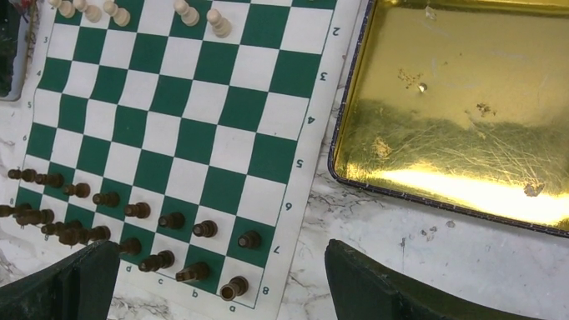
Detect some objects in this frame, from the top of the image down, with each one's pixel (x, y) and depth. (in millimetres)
1. white chess piece: [221, 27], 317 mm
2. dark brown chess piece: [52, 180], 382 mm
3. dark brown chess piece: [82, 190], 373 mm
4. dark brown chess piece: [111, 199], 358 mm
5. dark brown chess piece: [142, 210], 345 mm
6. dark brown chess piece: [175, 220], 332 mm
7. dark brown chess piece: [208, 228], 320 mm
8. dark brown chess piece: [250, 239], 306 mm
9. dark brown chess piece: [132, 247], 348 mm
10. dark brown chess piece: [164, 259], 332 mm
11. dark brown chess piece: [196, 272], 316 mm
12. dark brown chess piece: [238, 286], 308 mm

